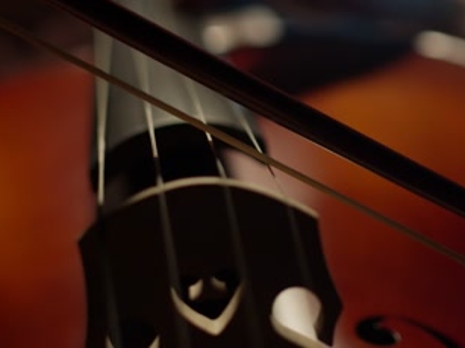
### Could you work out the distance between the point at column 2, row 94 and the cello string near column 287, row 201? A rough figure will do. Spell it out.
Seventeen centimetres.

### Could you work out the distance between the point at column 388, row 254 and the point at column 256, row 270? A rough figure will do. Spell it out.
Eight centimetres.

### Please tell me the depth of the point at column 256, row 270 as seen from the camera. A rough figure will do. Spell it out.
Forty-eight centimetres.

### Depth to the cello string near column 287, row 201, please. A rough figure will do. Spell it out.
Fifty-two centimetres.

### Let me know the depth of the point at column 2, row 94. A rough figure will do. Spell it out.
Sixty-three centimetres.

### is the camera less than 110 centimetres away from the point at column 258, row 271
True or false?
True.

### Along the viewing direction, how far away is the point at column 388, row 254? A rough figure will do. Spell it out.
Fifty-five centimetres.

